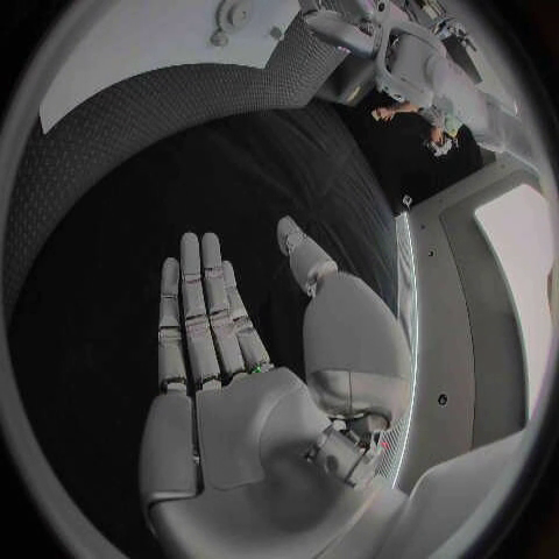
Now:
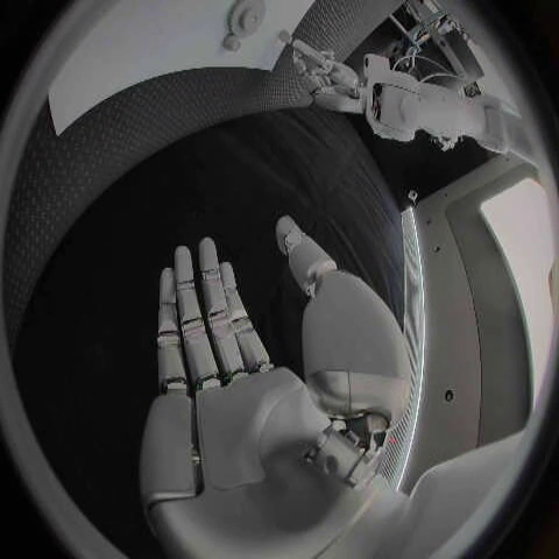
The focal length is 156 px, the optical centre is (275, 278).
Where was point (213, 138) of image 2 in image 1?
[204, 136]
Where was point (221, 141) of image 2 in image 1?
[212, 140]
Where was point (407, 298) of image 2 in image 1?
[399, 300]
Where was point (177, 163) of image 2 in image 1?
[166, 161]
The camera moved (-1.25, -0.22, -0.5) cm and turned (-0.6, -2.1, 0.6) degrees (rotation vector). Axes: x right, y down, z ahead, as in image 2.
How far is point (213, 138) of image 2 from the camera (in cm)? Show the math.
Same point in image 1: (204, 136)
Lens distortion: too large to triangulate
Depth ~ 27.2 cm
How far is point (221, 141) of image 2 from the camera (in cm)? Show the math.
Same point in image 1: (212, 140)
Lens distortion: too large to triangulate
Depth ~ 28.7 cm
